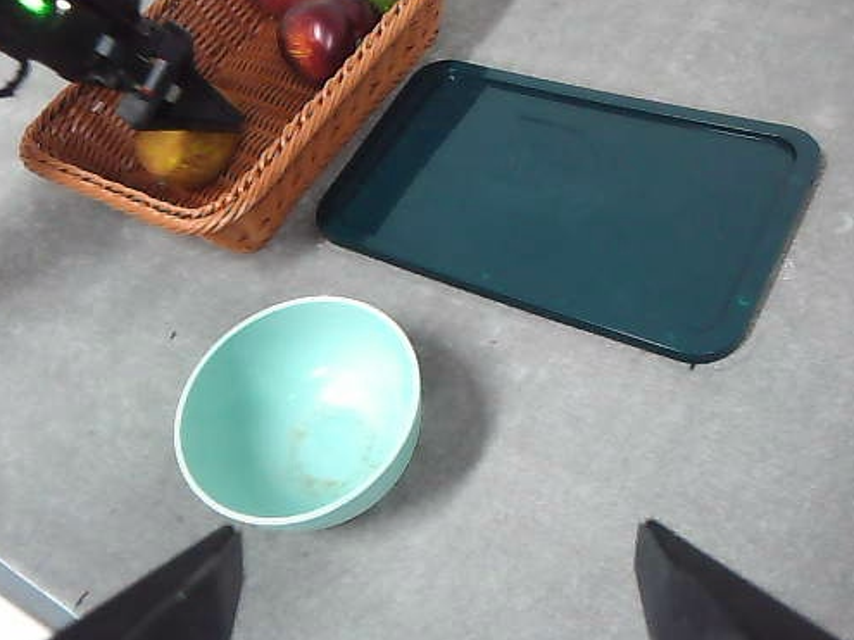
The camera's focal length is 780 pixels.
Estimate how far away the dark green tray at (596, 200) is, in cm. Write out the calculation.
True span ≈ 26.8 cm
Opposite edges: (374, 127), (781, 259)
Span in the image = √((781 - 374)² + (259 - 127)²) = 428 px
Depth = focal length · true span / span in the image = 780 · 26.8 / 428 = 48.8 cm
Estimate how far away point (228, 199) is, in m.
0.432
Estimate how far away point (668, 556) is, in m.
0.107
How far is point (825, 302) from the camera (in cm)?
39.1
